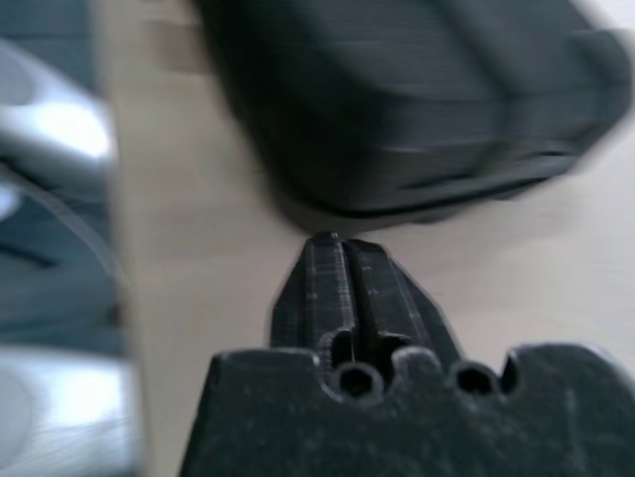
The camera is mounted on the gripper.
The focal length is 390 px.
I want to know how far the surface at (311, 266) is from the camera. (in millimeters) ~81 mm
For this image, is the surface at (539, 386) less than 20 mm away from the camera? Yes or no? no
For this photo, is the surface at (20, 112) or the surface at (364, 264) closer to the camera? the surface at (364, 264)
